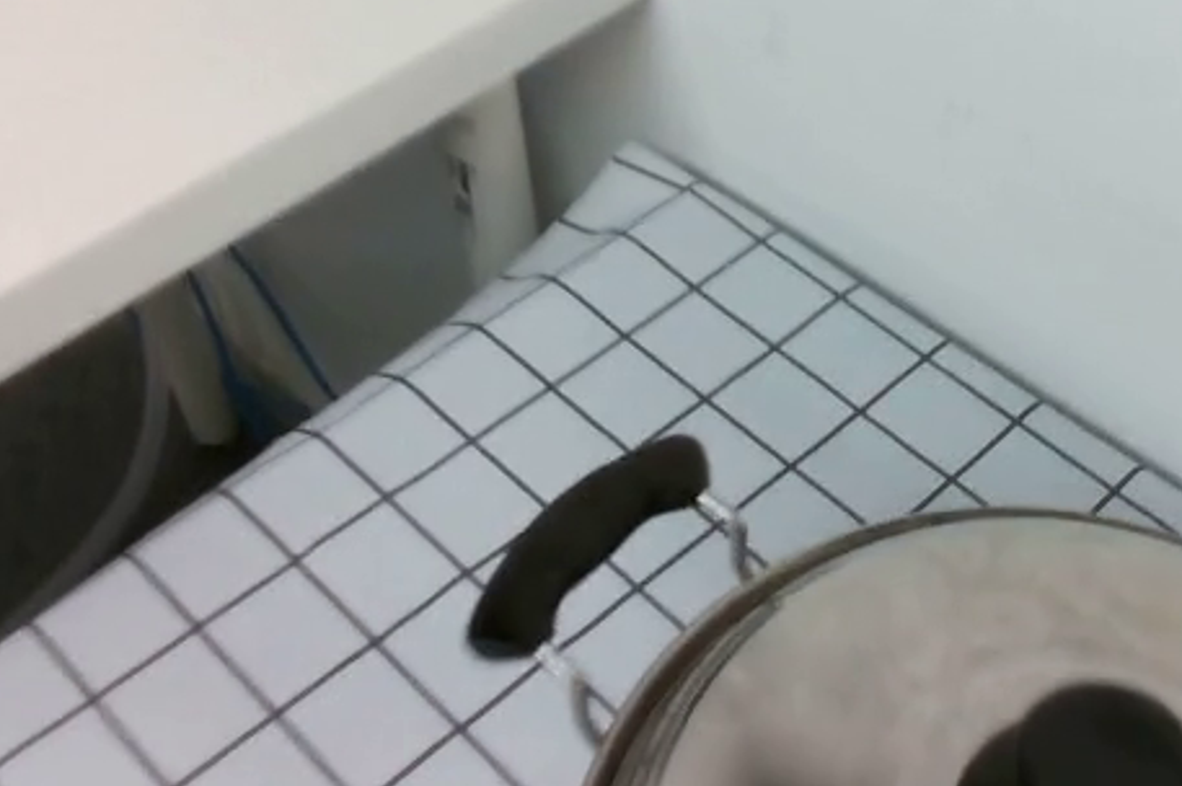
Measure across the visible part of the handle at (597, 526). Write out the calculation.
Physical span: about 8.1 cm
Edge pixels: (473, 644), (689, 440)
Apparent span = sqrt((689 - 473)^2 + (644 - 440)^2) = 297 px
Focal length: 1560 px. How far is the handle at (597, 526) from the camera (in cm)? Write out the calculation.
Distance from the camera = focal length * physical span / apparent span = 1560 * 8.1 / 297 = 42.5 cm
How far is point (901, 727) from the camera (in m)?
0.363
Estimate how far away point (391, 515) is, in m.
0.602
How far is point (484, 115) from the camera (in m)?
0.777
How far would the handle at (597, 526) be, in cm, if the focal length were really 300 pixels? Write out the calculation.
Distance from the camera = focal length * physical span / apparent span = 300 * 8.1 / 297 = 8.2 cm
